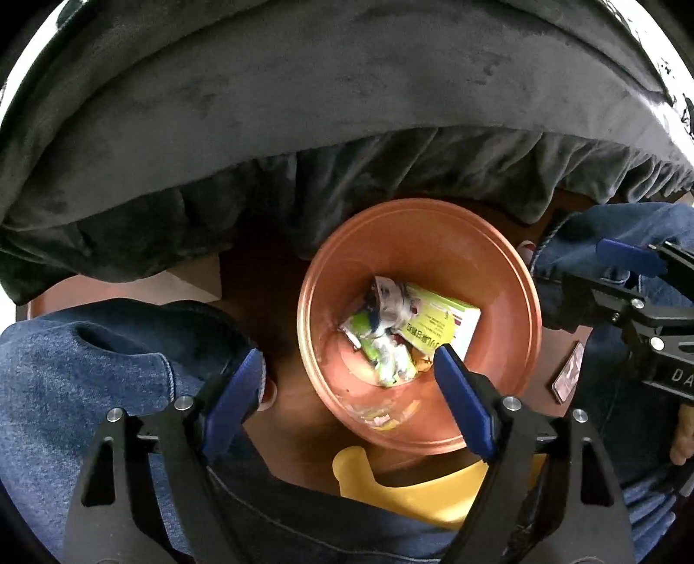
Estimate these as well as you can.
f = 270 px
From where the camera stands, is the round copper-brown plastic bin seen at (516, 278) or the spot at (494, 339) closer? The round copper-brown plastic bin seen at (516, 278).
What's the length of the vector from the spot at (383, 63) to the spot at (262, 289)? 17.9 inches.
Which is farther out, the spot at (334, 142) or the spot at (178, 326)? The spot at (178, 326).
